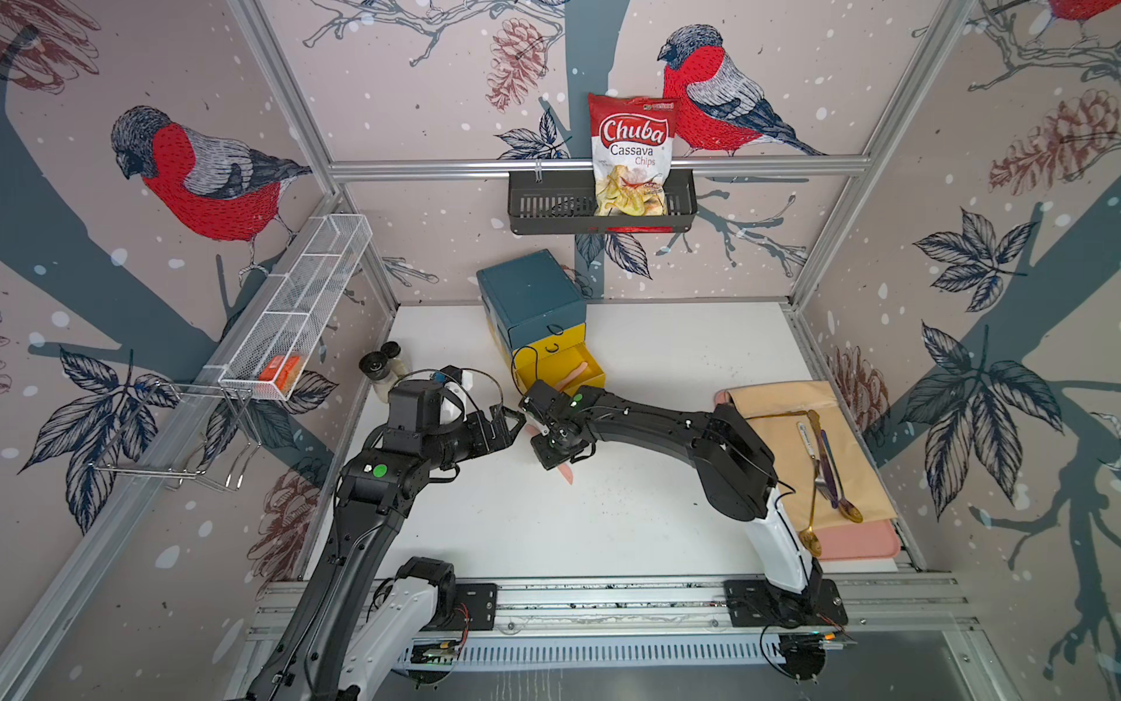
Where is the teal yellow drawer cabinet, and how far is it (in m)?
(535, 310), 0.907 m
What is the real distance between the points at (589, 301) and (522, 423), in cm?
66.0
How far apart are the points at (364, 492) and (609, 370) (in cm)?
68.1
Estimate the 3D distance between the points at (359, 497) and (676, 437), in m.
0.385
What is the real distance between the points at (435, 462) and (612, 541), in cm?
42.3
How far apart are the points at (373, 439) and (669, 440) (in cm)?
38.1
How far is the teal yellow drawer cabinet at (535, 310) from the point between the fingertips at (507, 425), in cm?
27.5
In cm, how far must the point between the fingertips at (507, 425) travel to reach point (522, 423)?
5.4
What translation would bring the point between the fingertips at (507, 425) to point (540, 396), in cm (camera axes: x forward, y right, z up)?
-1.0, 5.8, 5.1
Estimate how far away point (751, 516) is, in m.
0.521
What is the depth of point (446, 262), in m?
1.185
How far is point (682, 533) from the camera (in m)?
0.831
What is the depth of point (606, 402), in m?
0.651
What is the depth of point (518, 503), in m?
0.866
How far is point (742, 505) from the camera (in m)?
0.517
